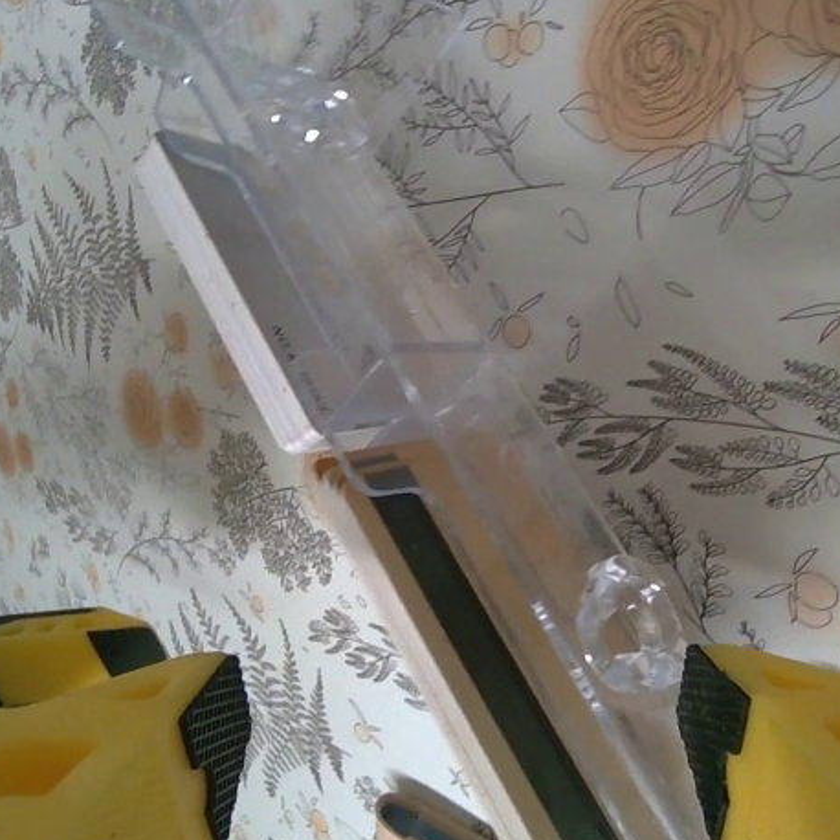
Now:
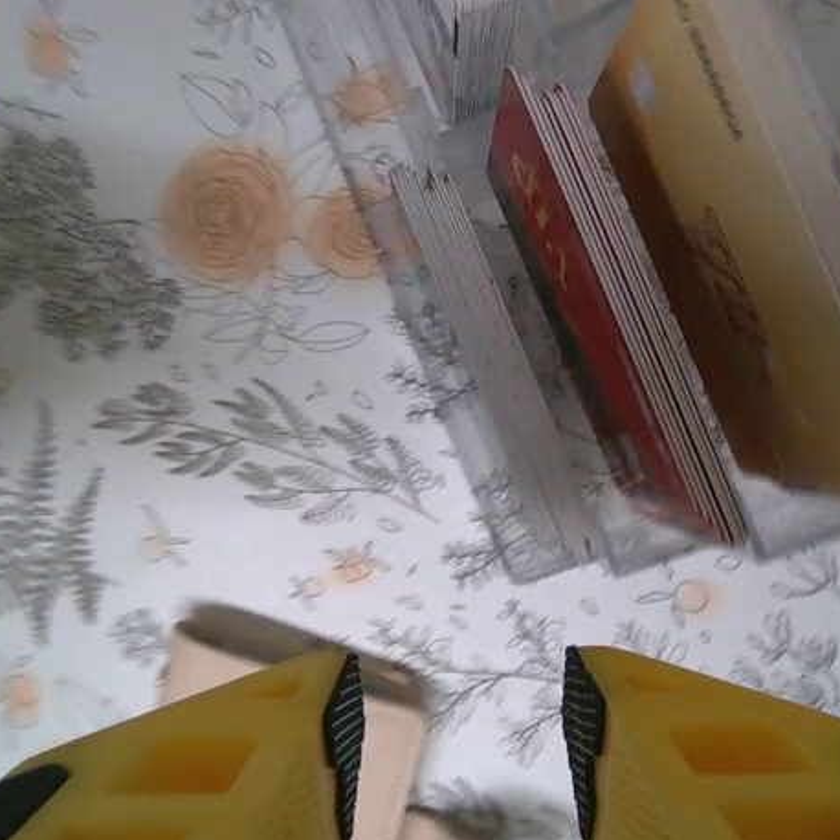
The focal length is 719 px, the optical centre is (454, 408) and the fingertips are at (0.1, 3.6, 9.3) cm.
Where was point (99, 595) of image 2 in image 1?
[341, 761]
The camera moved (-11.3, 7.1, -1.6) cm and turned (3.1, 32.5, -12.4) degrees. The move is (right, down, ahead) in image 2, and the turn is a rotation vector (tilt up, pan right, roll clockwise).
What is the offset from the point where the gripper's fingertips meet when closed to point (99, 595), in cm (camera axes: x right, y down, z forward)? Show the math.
In image 1: (341, 761)
Lens distortion: small
With the camera's turn undone = (341, 761) rotated by (-3.1, -32.5, 12.4) degrees = (-320, 852)
Shift in x = -320 - 99 = -419 px
Pixels from centre = -320 - 454 = -774 px
Depth = (focal length * move right - pixels from centre * move ahead) / shift = (719 * (-11.3) - (-774) * (-1.6)) / (-419) = (-8124.7 - 1238.4) / (-419) = -9363.1 / (-419) = 22.3 cm
Right of the camera = (x - centre x) * depth / focal length = (99 - 454) * 22.3 / 719 = -11.0 cm
Down from the camera = (y - centre y) * depth / focal length = (595 - 408) * 22.3 / 719 = 5.8 cm
From the fingertips = (right, down, depth) - fingertips = (-11.0, 5.8, 22.3) - (0.1, 3.6, 9.3) = (-11.1, 2.2, 13.0) cm
Would closing now pinch that exact spot? no
